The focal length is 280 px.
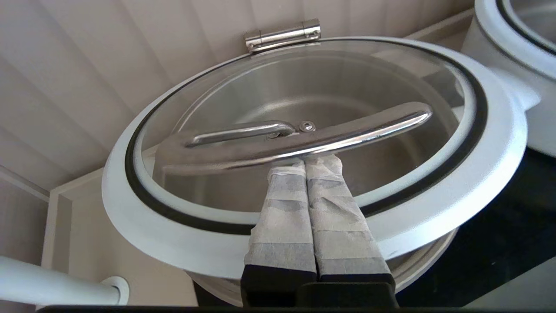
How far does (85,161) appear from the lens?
1.528 feet

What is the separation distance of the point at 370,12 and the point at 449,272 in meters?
0.416

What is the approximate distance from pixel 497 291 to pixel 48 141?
613 mm

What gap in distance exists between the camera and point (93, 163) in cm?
47.4

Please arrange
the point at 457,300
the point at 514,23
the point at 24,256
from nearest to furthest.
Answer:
1. the point at 457,300
2. the point at 514,23
3. the point at 24,256

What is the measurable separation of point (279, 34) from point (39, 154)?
1.339ft

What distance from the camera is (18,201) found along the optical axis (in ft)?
1.403

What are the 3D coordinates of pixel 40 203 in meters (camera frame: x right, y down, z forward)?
(-0.392, 0.070, 0.459)

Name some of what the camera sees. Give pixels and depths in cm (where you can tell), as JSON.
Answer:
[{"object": "steel loop handle", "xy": [304, 139]}, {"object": "steel hinge", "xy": [282, 34], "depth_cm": 41.5}]

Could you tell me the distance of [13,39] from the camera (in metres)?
0.328

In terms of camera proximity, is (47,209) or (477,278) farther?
(47,209)

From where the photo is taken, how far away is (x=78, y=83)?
38.4cm

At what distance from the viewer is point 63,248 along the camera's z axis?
0.403m

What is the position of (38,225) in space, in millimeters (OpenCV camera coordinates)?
(-377, 101, 438)

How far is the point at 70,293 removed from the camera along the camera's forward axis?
29.3 centimetres

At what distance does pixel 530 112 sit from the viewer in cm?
34.4

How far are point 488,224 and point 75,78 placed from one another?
558mm

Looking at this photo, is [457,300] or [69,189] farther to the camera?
[69,189]
